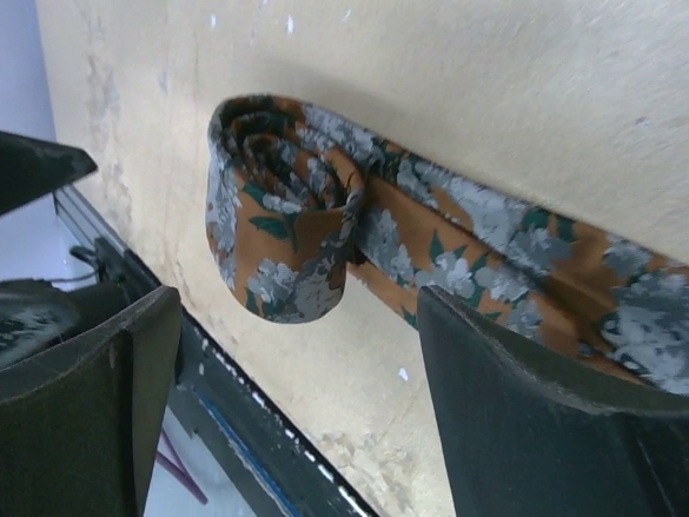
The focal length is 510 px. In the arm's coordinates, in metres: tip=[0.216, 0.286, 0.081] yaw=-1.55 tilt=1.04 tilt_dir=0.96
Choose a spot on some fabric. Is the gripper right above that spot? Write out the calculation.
Fabric: pixel (344, 225)
Spot straight below the gripper: (436, 249)
Offset right in the picture ~ -0.019 m
Offset up in the picture ~ 0.010 m
Picture right, in the arm's axes = (cos(yaw), sin(yaw)) = (cos(-1.55), sin(-1.55)) = (0.021, -1.000)
Picture up, in the arm's axes = (-sin(yaw), cos(yaw)) = (1.000, 0.021)
Move = offset right * picture right + offset up * picture up = -0.019 * (0.021, -1.000) + 0.010 * (1.000, 0.021) = (0.010, 0.019) m
New position = tip + move = (0.216, 0.286) + (0.010, 0.019) = (0.226, 0.305) m
Length of the move = sqrt(0.010**2 + 0.019**2) = 0.021 m
Lined up (within 0.02 m)? 0.021 >= 0.02, so no
